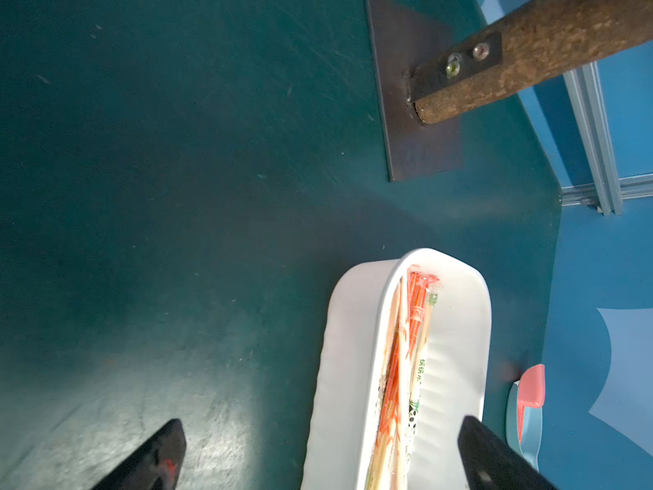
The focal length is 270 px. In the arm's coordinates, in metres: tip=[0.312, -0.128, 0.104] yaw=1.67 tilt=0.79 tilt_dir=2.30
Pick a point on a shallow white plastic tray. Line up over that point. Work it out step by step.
Shallow white plastic tray: pixel (340, 446)
Where the gripper would land: (230, 342)
Offset right in the picture ≈ 0.048 m
Offset up in the picture ≈ -0.057 m
Picture right, in the arm's axes = (cos(yaw), sin(yaw)) = (cos(1.67), sin(1.67)) = (-0.099, 0.995)
Picture up, in the arm's axes = (-sin(yaw), cos(yaw)) = (-0.995, -0.099)
Move = offset right · picture right + offset up · picture up = 0.048 · (-0.099, 0.995) + (-0.057) · (-0.995, -0.099) = (0.052, 0.053) m
Goal = tip + move = (0.312, -0.128) + (0.052, 0.053) = (0.364, -0.075) m
Distance to move = √(0.052² + 0.053²) = 0.074 m
Lined up to begin with (within 0.02 m)? 0.074 ≥ 0.02, so no
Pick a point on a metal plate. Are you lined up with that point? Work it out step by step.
Metal plate: pixel (410, 38)
Where the gripper would land: (230, 342)
Offset right in the picture ≈ 0.169 m
Offset up in the picture ≈ 0.234 m
Picture right, in the arm's axes = (cos(yaw), sin(yaw)) = (cos(1.67), sin(1.67)) = (-0.099, 0.995)
Picture up, in the arm's axes = (-sin(yaw), cos(yaw)) = (-0.995, -0.099)
Move = offset right · picture right + offset up · picture up = 0.169 · (-0.099, 0.995) + 0.234 · (-0.995, -0.099) = (-0.250, 0.145) m
Goal = tip + move = (0.312, -0.128) + (-0.250, 0.145) = (0.062, 0.017) m
Distance to move = √((-0.250)² + 0.145²) = 0.289 m
Lined up (within 0.02 m)? 0.289 ≥ 0.02, so no
